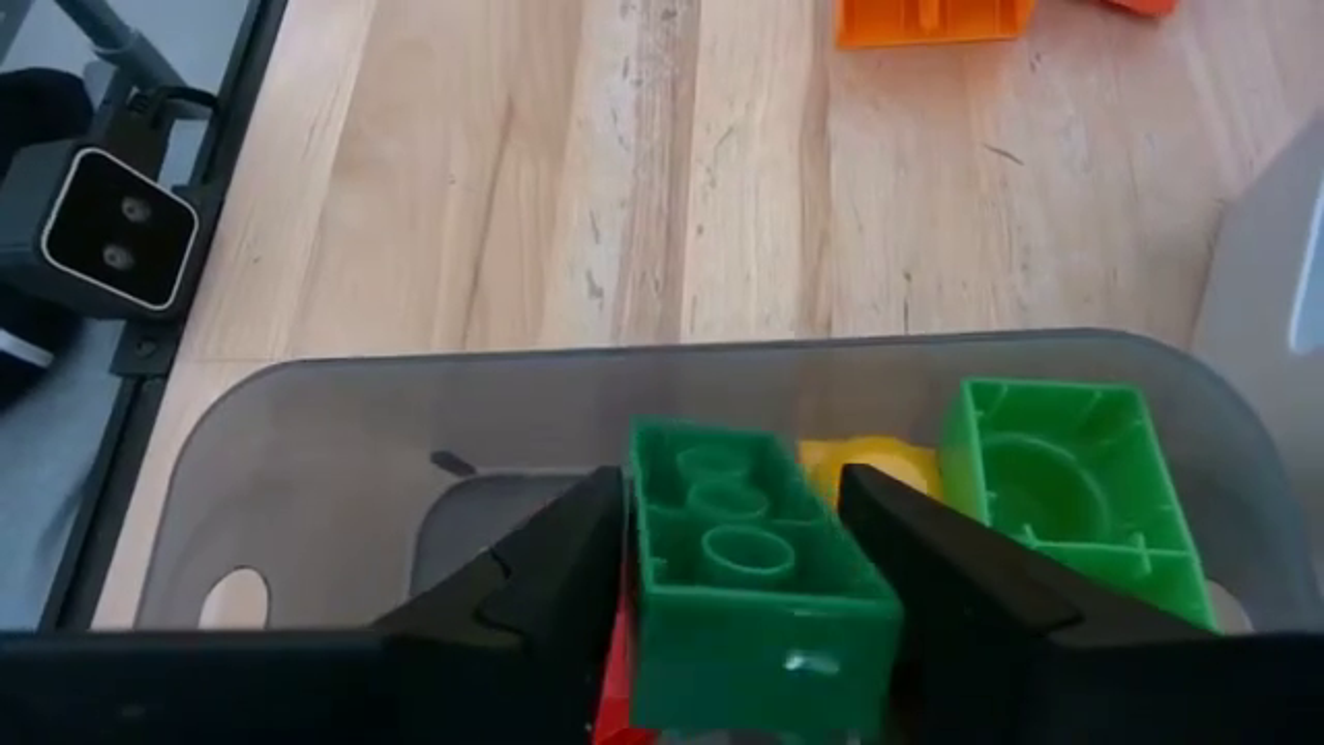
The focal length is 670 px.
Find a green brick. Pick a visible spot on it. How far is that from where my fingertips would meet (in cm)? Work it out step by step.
Where the fingertips would meet: at (730, 490), depth ≈ 10.9 cm
Green brick: at (747, 570), depth ≈ 7.8 cm
Ahead = object depth − fingertip depth = 7.8 − 10.9 = -3.1 cm
Right of the fingertips ≈ -0.1 cm
Down from the fingertips ≈ 0.4 cm
Straight-line distance = √(ahead² + right² + down²) = √((-3.1)² + (-0.1)² + 0.4²) = 3.1 cm
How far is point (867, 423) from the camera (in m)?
0.141
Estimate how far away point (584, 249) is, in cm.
22.9
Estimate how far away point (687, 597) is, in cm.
7.0
